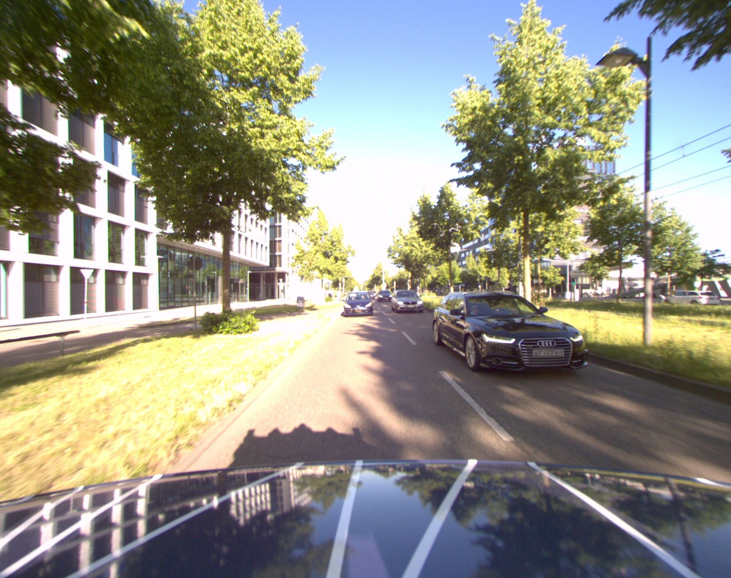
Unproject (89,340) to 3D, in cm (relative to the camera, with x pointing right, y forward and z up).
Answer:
(-1076, 1284, -200)

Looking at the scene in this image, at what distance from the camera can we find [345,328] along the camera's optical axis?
14477 millimetres

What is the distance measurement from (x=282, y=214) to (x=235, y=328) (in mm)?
4424

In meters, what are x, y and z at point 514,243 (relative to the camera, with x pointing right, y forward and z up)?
(17.78, 40.43, 5.45)

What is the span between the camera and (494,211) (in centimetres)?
1458

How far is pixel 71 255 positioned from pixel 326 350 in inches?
771

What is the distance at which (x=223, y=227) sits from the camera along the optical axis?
11594mm

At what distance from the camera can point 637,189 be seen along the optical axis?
2224 centimetres

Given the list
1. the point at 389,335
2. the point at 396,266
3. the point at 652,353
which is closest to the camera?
the point at 652,353

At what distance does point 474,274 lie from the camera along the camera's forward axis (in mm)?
80075

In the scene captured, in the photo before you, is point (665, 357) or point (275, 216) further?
point (275, 216)

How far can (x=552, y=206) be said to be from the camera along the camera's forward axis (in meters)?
9.56

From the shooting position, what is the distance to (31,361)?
8.79 m

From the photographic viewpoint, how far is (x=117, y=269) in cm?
2333

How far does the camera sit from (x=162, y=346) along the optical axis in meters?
9.46

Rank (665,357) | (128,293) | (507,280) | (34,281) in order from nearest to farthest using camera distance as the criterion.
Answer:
(665,357) → (34,281) → (128,293) → (507,280)

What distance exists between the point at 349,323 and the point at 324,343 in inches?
249

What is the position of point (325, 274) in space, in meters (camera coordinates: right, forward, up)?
(-4.73, 39.54, 1.71)

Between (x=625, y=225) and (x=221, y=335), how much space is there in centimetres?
2410

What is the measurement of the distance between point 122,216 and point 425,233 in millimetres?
21850

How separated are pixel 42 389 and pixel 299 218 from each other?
27.8ft

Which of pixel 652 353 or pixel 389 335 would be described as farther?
pixel 389 335

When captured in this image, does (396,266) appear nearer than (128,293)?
No
